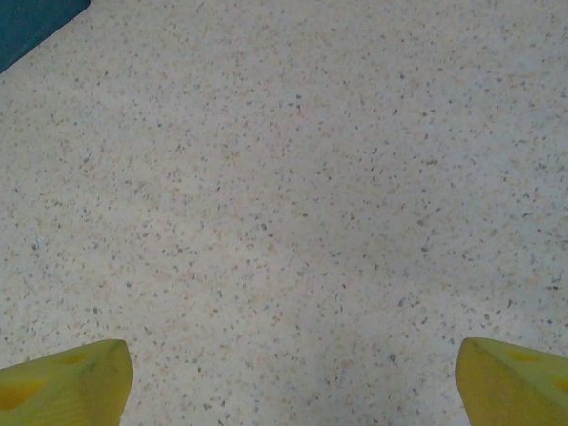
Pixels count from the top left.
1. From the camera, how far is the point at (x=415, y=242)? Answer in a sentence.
It's about 23.2 centimetres away.
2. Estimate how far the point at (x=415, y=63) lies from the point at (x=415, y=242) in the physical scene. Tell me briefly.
Somewhere around 14.1 centimetres.
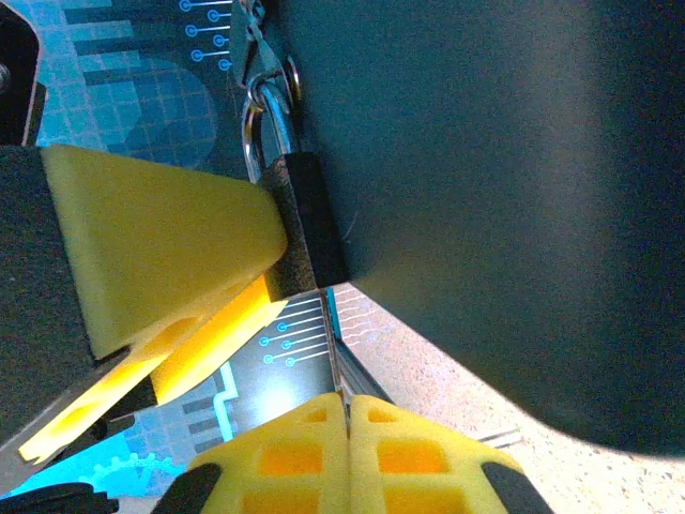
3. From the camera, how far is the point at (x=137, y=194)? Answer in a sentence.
It's about 6.8 centimetres away.
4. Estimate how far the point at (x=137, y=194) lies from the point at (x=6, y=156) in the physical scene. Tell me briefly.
Somewhere around 2.0 centimetres.
